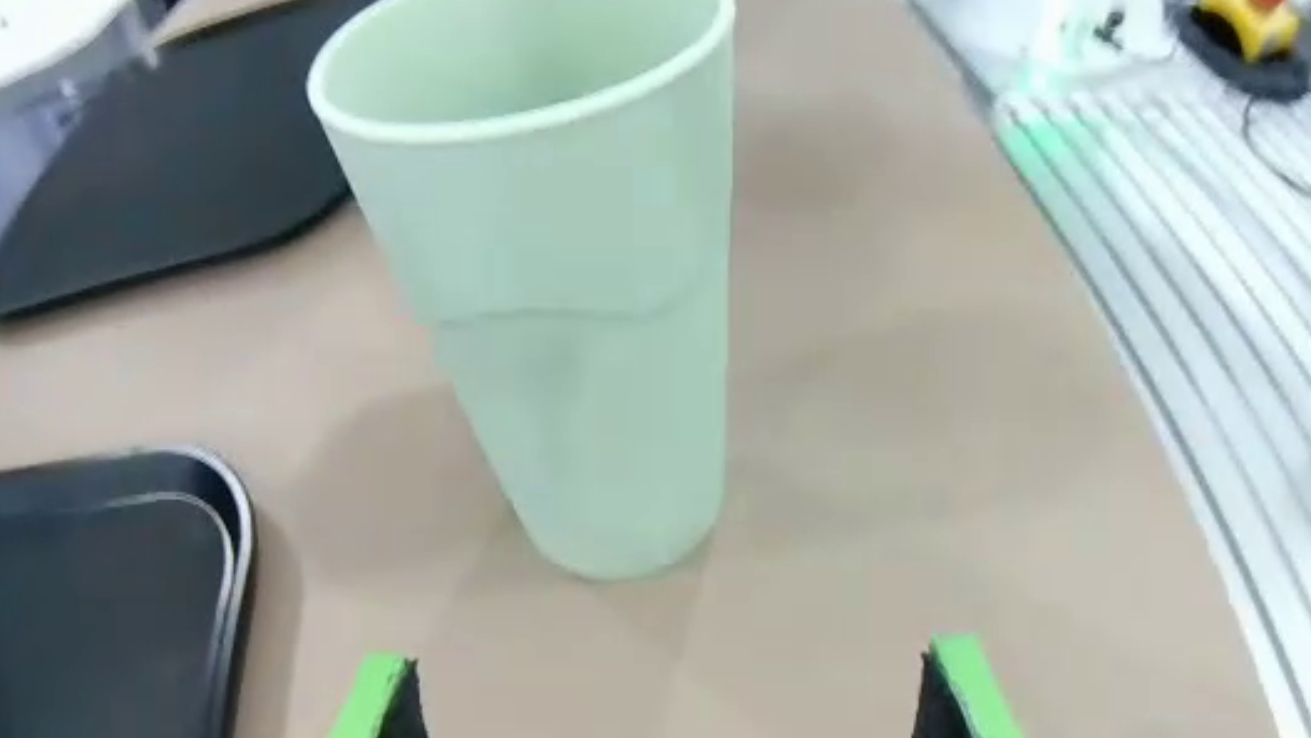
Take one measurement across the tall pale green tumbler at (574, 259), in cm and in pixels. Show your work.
Real size: about 7.2 cm
Opposite edges: (386, 257), (726, 262)
Size in pixels = sqrt((726 - 386)^2 + (262 - 257)^2) = 340 px
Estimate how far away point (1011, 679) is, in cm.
23.2
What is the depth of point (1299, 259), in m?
0.535
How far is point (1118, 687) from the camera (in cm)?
22.5
